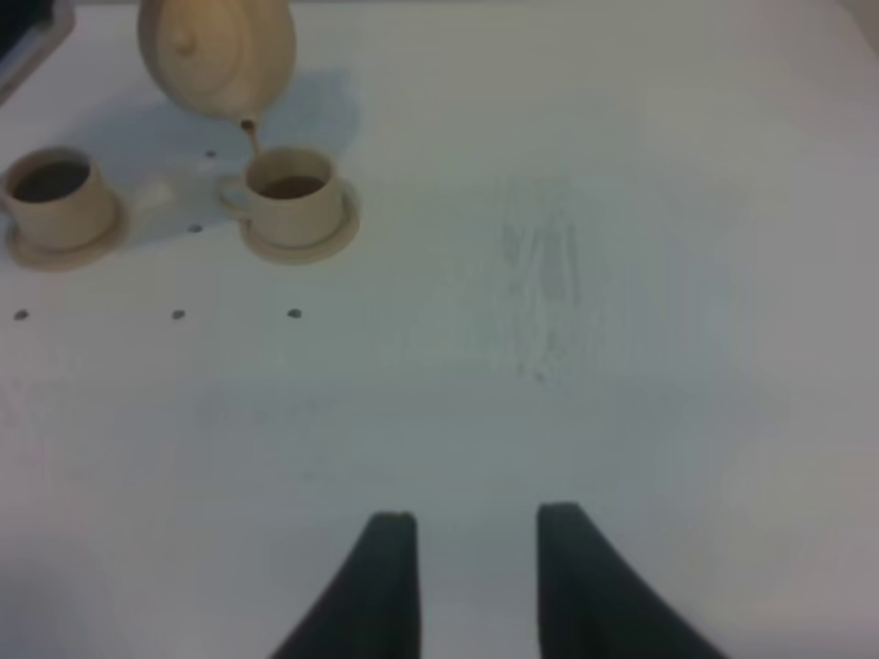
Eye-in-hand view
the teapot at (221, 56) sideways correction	0.114 m left.
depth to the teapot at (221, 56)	0.429 m.
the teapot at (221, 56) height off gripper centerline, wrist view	0.043 m up.
